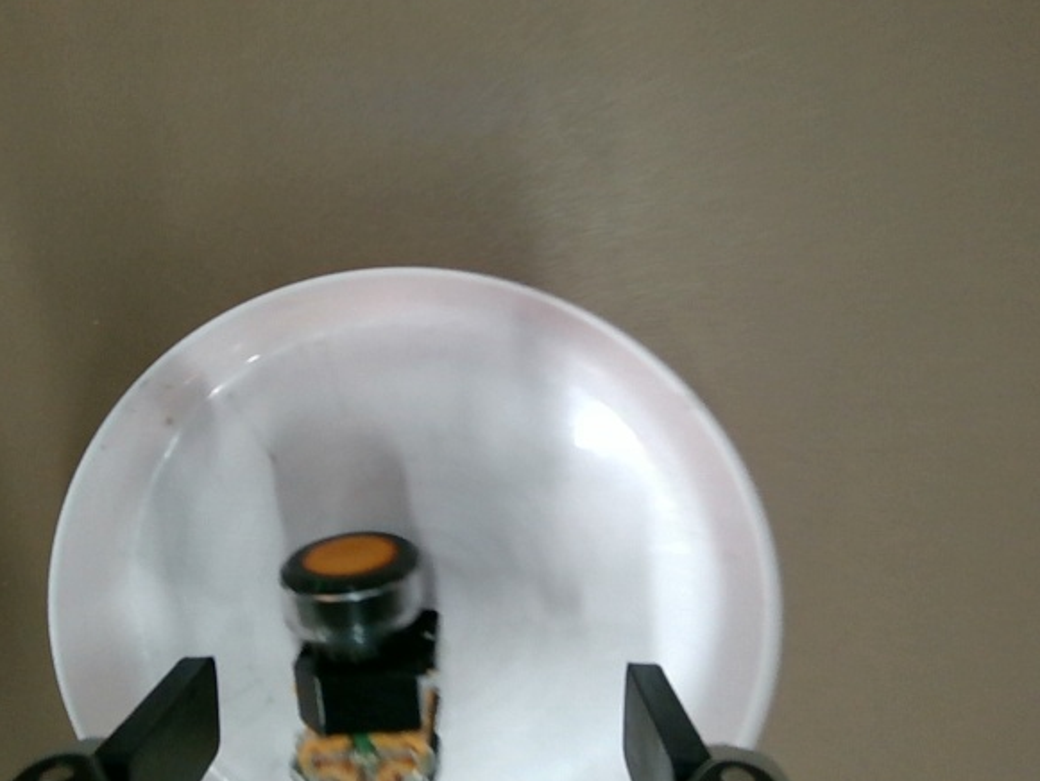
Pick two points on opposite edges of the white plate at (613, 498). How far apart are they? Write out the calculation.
True size ≈ 18.3 cm
Edges: (52, 561), (775, 561)
Size in pixels = 775 - 52 = 723 px
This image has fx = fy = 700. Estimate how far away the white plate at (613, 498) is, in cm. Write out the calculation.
Distance = focal length * true size / size in pixels = 700 * 18.3 / 723 = 17.7 cm
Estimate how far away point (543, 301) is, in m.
0.162
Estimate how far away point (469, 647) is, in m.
0.192
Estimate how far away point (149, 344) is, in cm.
18.1
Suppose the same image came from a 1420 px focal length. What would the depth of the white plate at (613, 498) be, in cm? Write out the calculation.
Distance = focal length * true size / size in pixels = 1420 * 18.3 / 723 = 35.9 cm
